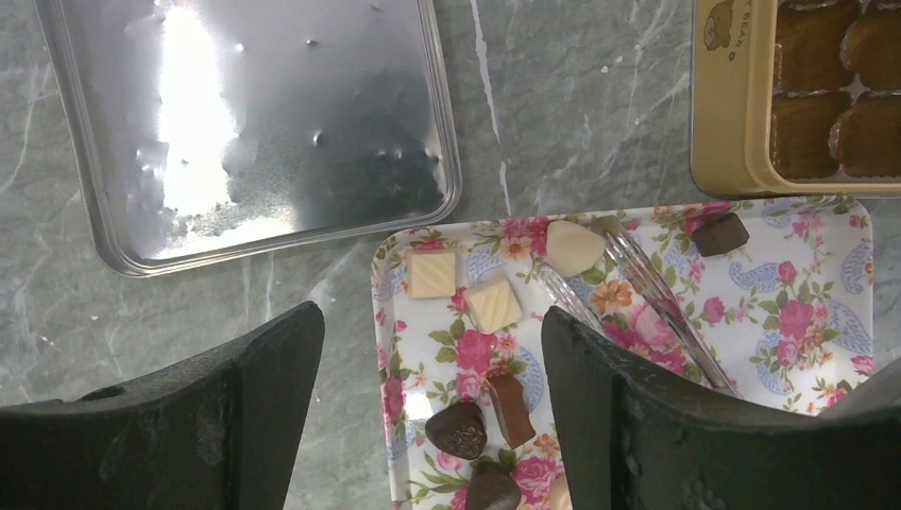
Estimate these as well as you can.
Depth reading at the chocolate? Use cm. Roughly is fine. Answer in JSON. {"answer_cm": 25}
Does the chocolate stretch wider than 1.5 cm? Answer in JSON. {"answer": true}
